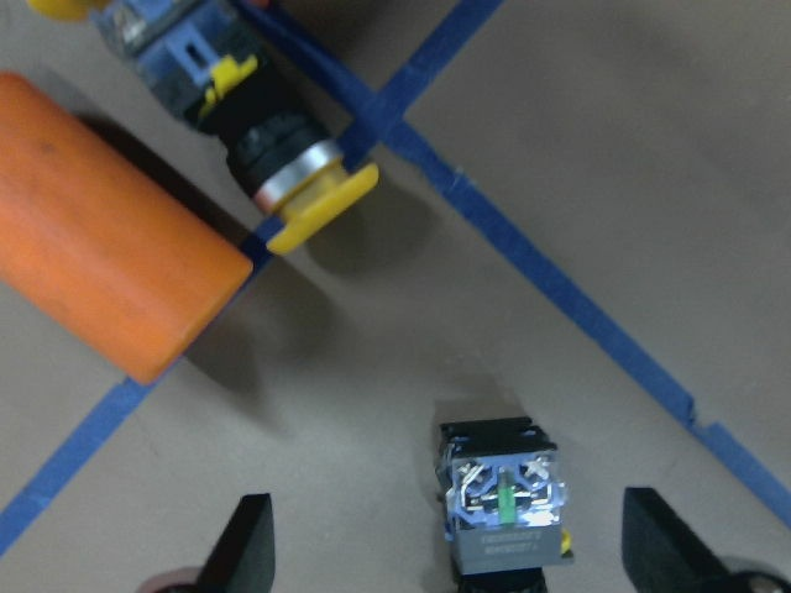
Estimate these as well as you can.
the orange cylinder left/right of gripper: left
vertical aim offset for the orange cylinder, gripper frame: up 72 millimeters
